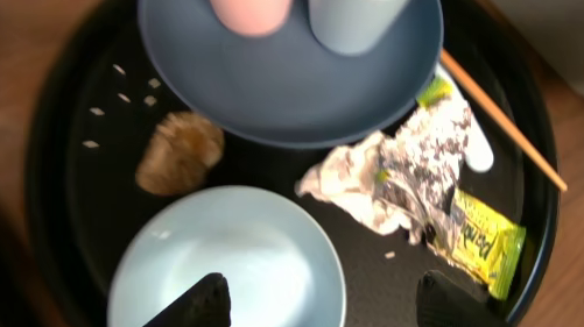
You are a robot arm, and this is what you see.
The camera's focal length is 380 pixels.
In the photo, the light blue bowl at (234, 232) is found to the left of the gripper.
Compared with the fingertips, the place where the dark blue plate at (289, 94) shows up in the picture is higher.
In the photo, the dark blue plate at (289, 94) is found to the left of the gripper.
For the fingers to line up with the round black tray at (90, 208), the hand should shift 6 inches left.
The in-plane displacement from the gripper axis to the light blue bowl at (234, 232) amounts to 2 inches left and 3 inches down.
